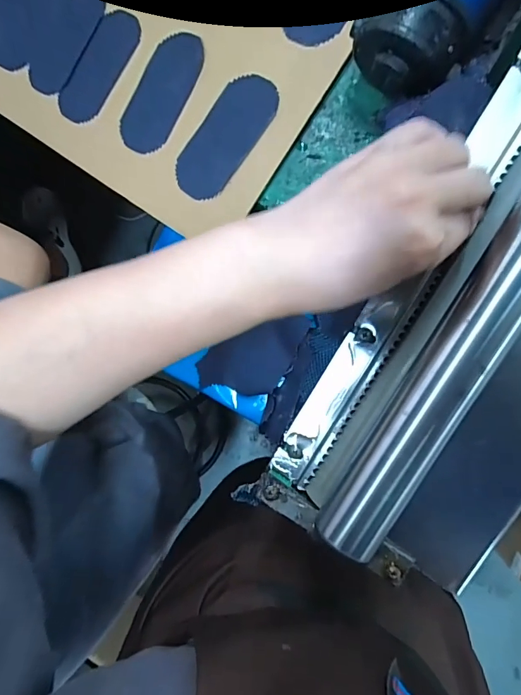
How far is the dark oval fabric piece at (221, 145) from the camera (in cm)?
42.5
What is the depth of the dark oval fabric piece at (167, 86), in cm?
45.2
